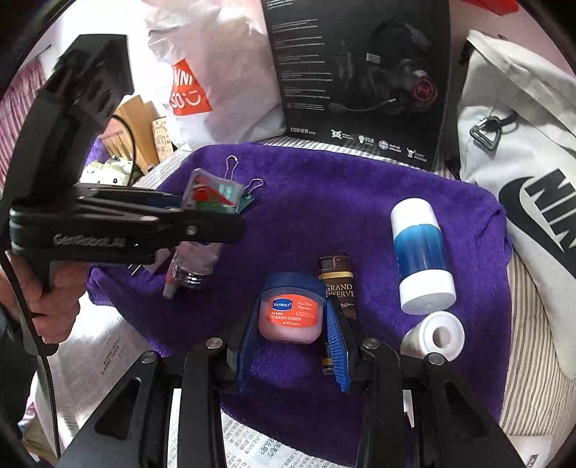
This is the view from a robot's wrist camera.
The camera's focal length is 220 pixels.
Quick one: depth of point <402, 289>? [mm] It's roughly 117 mm from the lens.
Estimate depth: the towel near <342, 202>. [mm] Depth: 194 mm.
What's the range from the camera to the blue lid near <292, 280>? [mm] Approximately 114 mm.
Does the camera see point <378, 305> at a greater distance than the white roll near <436, 335>? Write 1 for yes and 0 for no. 1
From where this photo was taken, how far away is point <200, 319>? [mm] Somewhere near 145 mm.
